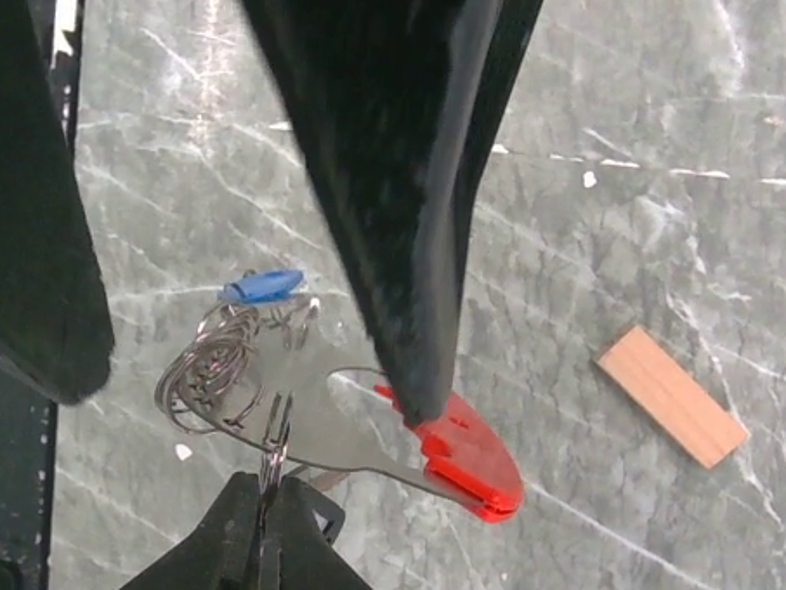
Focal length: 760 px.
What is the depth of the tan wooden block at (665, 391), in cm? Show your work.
True size ≈ 7.4 cm
Opposite edges: (616, 343), (728, 452)
Size in pixels = √((728 − 616)² + (452 − 343)²) = 156 px
Depth = focal length × true size ÷ size in pixels = 760 × 7.4 ÷ 156 = 36.1 cm
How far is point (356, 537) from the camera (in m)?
0.40
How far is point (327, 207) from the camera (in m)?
0.06
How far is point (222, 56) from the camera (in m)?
0.37
